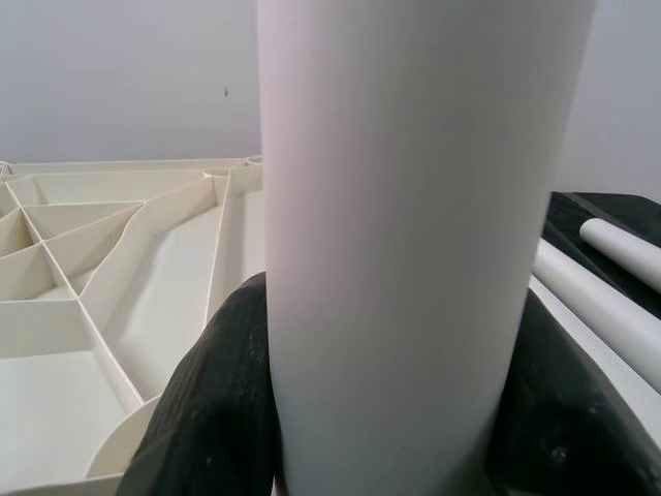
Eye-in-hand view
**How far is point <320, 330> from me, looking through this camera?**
The camera is 5.7 centimeters from point <320, 330>.

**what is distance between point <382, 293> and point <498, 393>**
My estimate is 2.5 centimeters.

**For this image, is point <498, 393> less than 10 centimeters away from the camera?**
Yes

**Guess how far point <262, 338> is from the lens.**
Somewhere near 6.3 centimeters.

